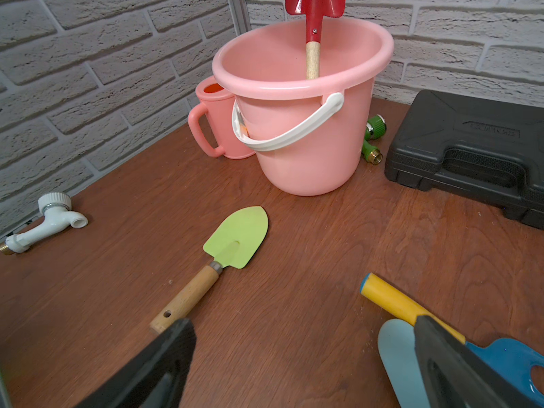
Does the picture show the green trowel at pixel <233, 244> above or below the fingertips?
above
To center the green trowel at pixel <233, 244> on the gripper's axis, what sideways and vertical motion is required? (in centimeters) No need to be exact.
11 left; 11 down
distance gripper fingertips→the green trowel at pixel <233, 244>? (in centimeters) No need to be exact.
26
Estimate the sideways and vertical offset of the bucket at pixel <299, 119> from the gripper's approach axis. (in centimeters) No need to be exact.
1 left; 5 up
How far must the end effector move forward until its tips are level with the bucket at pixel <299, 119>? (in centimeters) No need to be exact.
20
